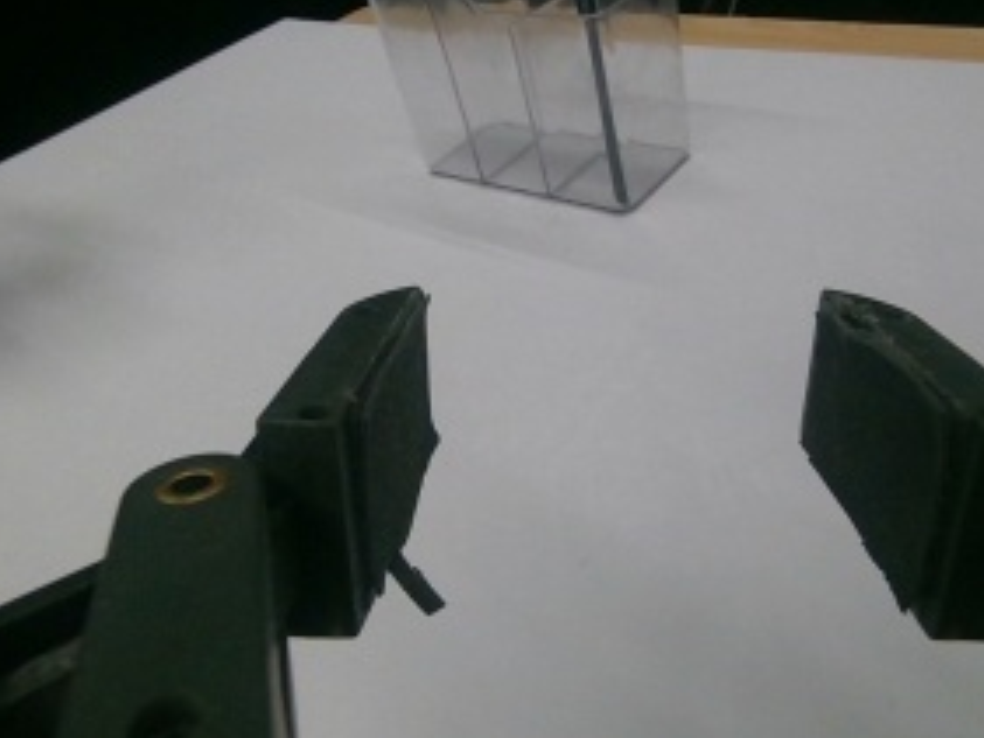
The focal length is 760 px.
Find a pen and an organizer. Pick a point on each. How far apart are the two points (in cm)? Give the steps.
Pen: pixel (597, 57), depth ≈ 28.3 cm
Organizer: pixel (544, 68), depth ≈ 30.1 cm
Gap across the image ≈ 2.0 cm
Depth gap = 30.1 − 28.3 = 1.8 cm
Distance = √(gap across the image² + depth gap²) = √(2.0² + 1.8²) = 2.7 cm
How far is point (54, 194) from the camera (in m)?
0.47
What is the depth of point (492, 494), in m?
0.23
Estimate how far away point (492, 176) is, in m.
0.37
